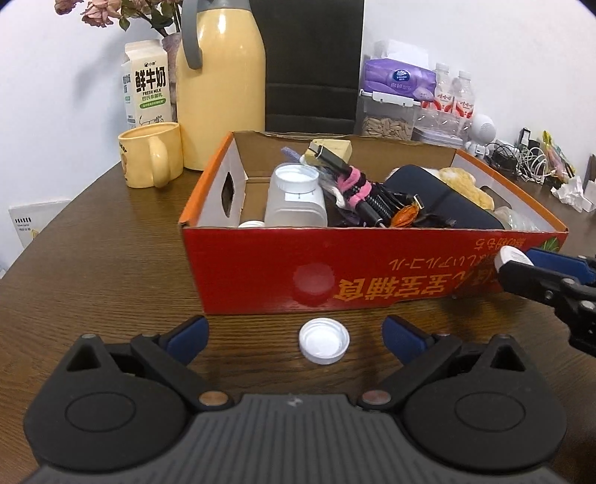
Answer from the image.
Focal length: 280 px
<question>Tell me the distance between the camera and the spot at pixel (x=296, y=363).
Options: 25cm | 15cm</question>
<answer>15cm</answer>
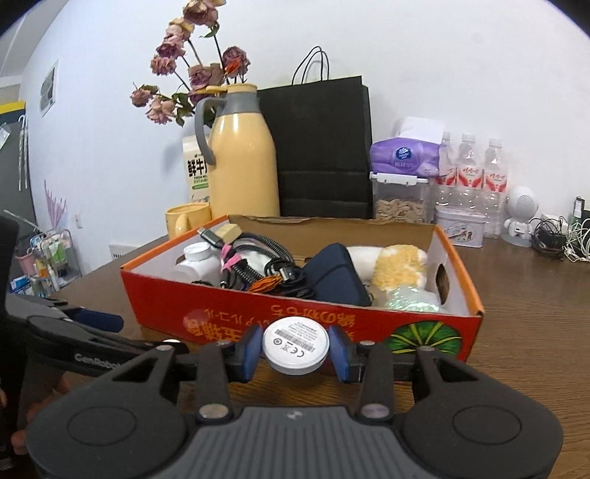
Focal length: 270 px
<question>Tell me the distance between the camera and the spot at pixel (x=247, y=273).
Options: 26cm | 36cm | 18cm | 13cm</question>
<answer>26cm</answer>
